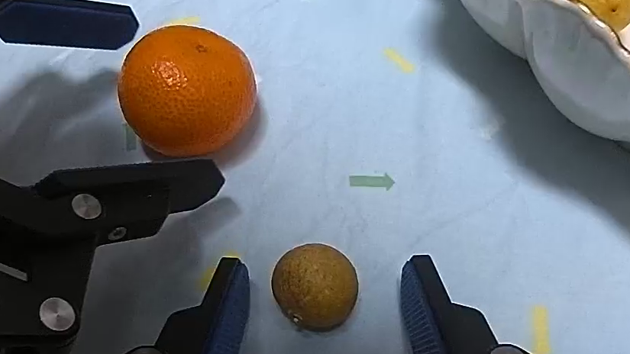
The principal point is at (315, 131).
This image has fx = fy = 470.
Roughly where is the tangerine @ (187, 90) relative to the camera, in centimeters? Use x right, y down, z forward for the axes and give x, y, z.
(-4.1, -1.7, 13.7)

